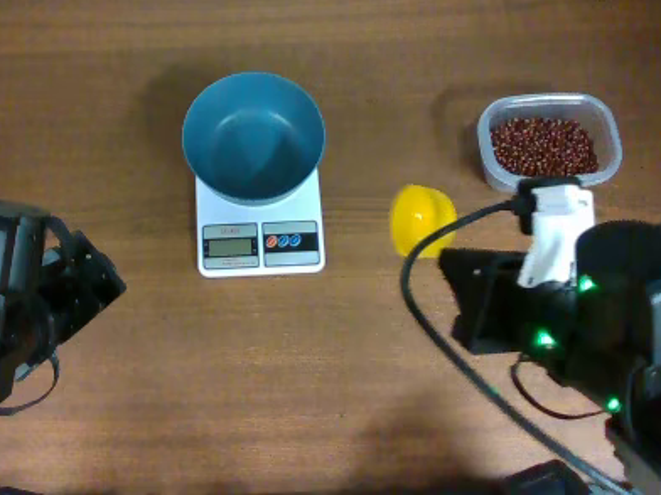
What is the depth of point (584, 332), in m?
0.47
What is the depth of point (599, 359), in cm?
47.8
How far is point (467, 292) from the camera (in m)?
0.61
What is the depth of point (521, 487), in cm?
69.4
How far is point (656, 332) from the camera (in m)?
0.42
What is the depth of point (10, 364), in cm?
49.5
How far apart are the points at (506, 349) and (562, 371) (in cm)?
5.4
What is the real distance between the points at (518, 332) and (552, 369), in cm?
3.3
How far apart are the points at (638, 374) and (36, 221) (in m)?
0.39
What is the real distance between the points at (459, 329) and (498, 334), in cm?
2.7
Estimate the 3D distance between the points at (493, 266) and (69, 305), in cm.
33.0
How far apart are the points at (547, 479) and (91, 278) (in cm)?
44.6
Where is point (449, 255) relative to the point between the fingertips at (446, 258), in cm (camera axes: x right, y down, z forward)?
0.0, -0.4, -1.1
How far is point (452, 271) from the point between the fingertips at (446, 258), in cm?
1.9
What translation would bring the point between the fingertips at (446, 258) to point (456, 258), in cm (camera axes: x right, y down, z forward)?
0.3, -0.2, -2.0
